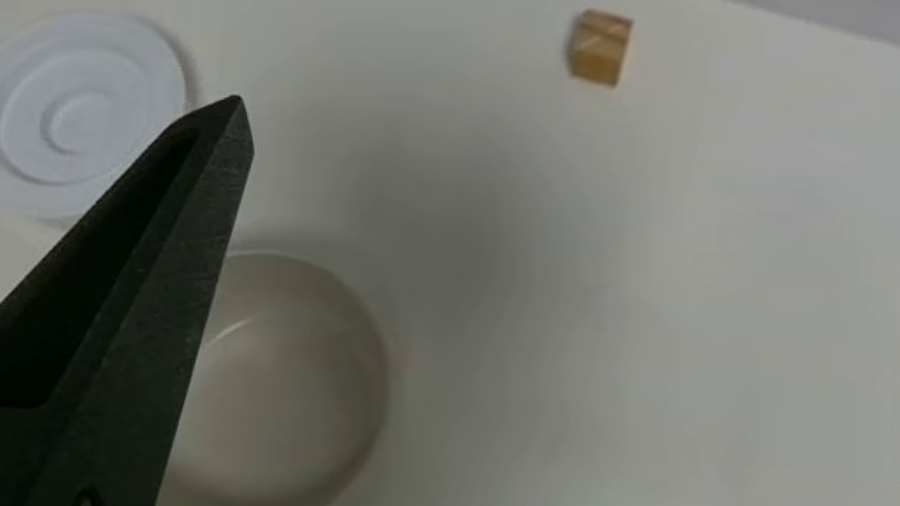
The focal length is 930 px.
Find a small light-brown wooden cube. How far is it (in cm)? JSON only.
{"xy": [602, 29], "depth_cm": 46.7}
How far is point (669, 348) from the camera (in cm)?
42.7
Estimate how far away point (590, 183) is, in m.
0.462
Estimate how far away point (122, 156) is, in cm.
43.5
